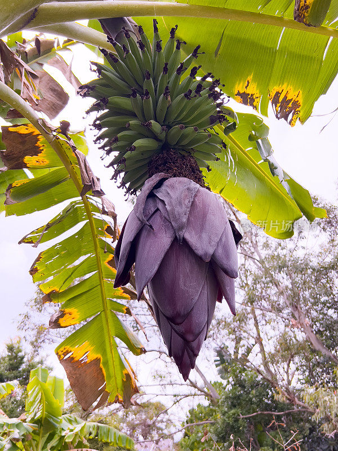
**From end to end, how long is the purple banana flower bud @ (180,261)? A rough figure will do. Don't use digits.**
thirty-seven centimetres

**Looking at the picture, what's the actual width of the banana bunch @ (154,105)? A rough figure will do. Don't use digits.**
twenty-nine centimetres

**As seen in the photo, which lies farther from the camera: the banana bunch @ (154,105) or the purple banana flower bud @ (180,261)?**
the banana bunch

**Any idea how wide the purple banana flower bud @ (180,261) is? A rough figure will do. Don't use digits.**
twenty-two centimetres

